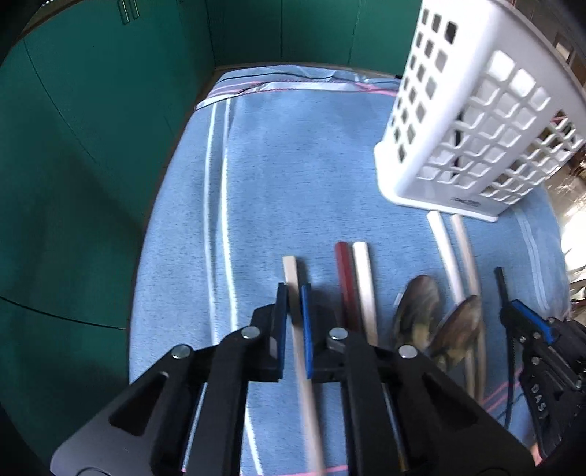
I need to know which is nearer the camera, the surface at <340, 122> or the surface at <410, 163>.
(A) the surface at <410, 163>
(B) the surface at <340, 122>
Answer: A
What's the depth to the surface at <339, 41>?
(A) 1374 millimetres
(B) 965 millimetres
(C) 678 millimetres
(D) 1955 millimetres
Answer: B
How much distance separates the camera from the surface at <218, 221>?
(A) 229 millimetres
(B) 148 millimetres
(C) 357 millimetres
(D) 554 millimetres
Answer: B
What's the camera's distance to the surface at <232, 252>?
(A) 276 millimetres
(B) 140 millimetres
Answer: B
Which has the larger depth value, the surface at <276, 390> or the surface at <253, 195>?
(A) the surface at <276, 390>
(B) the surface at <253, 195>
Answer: B
